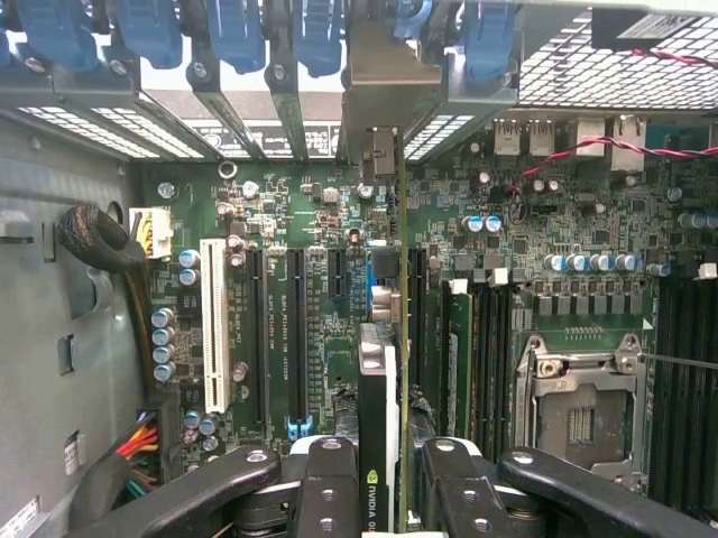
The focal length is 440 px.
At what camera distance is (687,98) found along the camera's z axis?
0.185m

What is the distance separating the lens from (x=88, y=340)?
0.180 m

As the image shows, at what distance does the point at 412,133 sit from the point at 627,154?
4.57 inches

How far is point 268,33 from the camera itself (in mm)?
109

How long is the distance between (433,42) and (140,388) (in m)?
0.208

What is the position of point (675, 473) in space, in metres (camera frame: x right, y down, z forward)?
(0.184, 0.115, 0.252)

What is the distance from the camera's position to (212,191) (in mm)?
222

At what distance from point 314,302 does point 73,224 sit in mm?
113

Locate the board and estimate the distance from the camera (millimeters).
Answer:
(302,224), 227 millimeters

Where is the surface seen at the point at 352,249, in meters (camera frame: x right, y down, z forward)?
(-0.003, -0.013, 0.230)

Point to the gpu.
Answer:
[388,369]

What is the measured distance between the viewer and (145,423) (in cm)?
20.0

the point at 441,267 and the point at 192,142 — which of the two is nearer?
the point at 192,142

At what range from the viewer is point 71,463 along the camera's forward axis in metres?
0.167

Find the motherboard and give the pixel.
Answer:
(313, 326)

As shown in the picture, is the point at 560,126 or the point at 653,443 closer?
the point at 560,126

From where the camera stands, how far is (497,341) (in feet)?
0.779

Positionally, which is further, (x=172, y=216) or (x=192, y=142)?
(x=172, y=216)

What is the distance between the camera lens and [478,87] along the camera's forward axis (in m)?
0.120

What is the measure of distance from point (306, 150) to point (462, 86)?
9.6 centimetres
